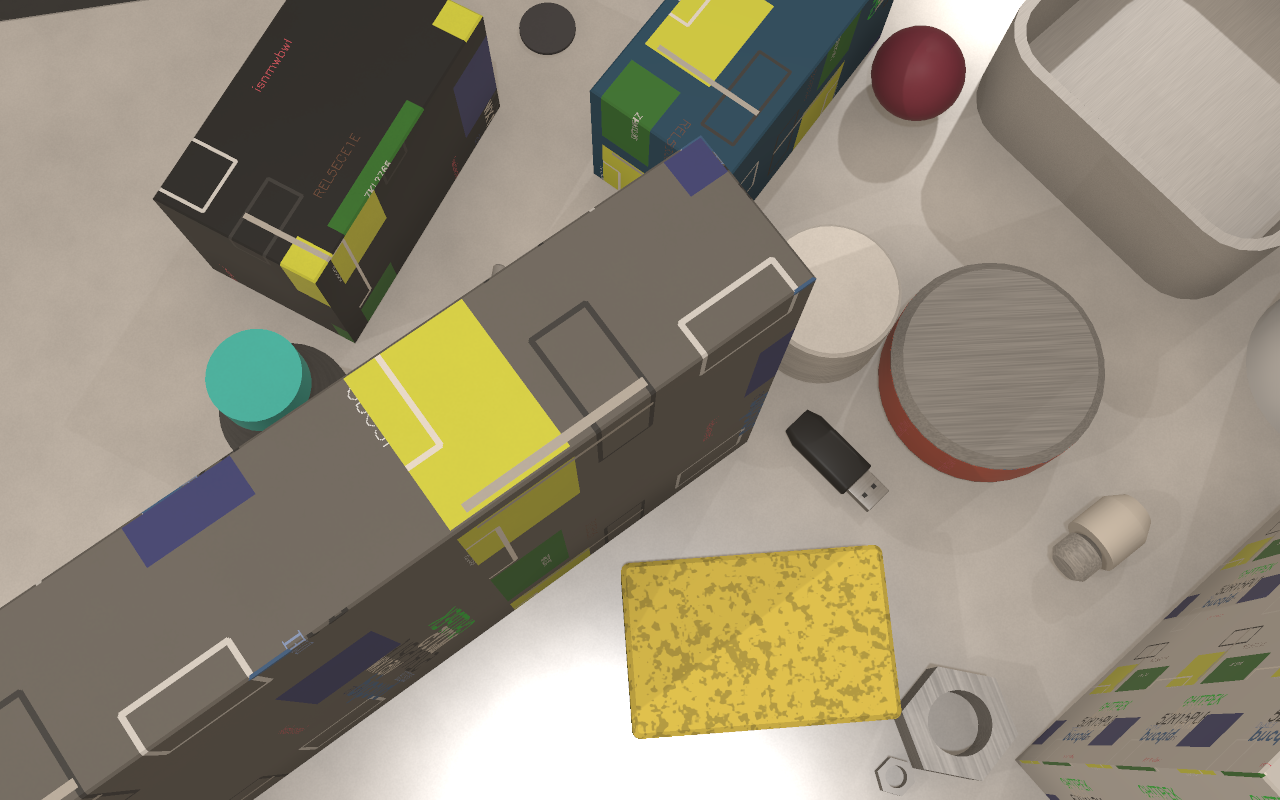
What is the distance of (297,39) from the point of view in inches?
19.86

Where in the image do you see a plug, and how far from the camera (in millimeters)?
(835, 459), 538 millimeters

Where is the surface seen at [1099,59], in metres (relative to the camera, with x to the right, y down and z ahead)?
(0.204, -0.151, 0.589)

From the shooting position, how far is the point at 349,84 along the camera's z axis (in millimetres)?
500

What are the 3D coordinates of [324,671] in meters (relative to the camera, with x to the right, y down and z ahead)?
(-0.090, 0.077, 0.378)

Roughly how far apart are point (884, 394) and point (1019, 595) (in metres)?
0.097

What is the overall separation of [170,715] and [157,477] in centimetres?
23.8

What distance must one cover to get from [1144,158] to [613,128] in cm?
23.8

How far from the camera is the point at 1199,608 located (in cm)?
50.1

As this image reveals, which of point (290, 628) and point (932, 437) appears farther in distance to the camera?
point (932, 437)

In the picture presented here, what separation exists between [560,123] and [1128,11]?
0.854ft

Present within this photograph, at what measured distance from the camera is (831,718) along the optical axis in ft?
1.592

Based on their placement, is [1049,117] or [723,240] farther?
[1049,117]

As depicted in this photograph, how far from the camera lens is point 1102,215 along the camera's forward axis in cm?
55.7

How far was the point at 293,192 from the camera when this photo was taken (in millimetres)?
489

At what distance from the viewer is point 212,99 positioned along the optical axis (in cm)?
58.2

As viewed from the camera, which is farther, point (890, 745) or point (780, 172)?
point (780, 172)

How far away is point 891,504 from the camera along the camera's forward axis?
0.541 meters

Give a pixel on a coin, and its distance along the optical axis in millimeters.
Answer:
(547,28), 590 millimeters
